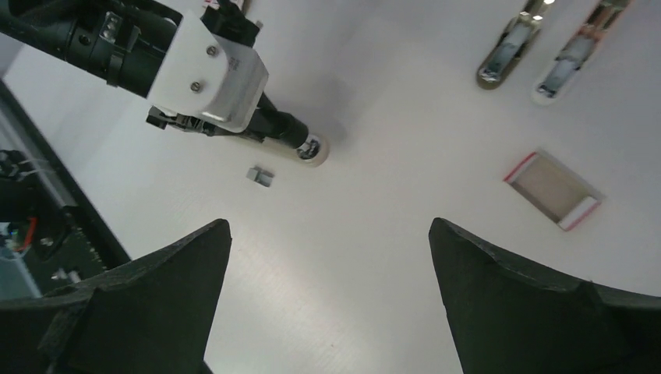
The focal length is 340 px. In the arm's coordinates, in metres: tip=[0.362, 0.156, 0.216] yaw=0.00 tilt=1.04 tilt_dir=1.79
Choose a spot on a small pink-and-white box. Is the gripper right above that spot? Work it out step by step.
Small pink-and-white box: at (553, 189)
Where the gripper would land: (400, 225)
Error right in the picture ~ 0.139 m
Error up in the picture ~ 0.031 m
Picture right, in the arm's axes = (cos(yaw), sin(yaw)) = (cos(0.00), sin(0.00)) = (1.000, 0.000)
Picture up, in the arm's axes = (-sin(yaw), cos(yaw)) = (0.000, 1.000)
Move = error right * picture right + error up * picture up = 0.139 * (1.000, 0.000) + 0.031 * (0.000, 1.000) = (0.139, 0.031) m
Goal = tip + move = (0.362, 0.156) + (0.139, 0.031) = (0.501, 0.187) m
Length of the move = sqrt(0.139**2 + 0.031**2) = 0.142 m
Lined up (within 0.02 m)? 0.142 >= 0.02, so no
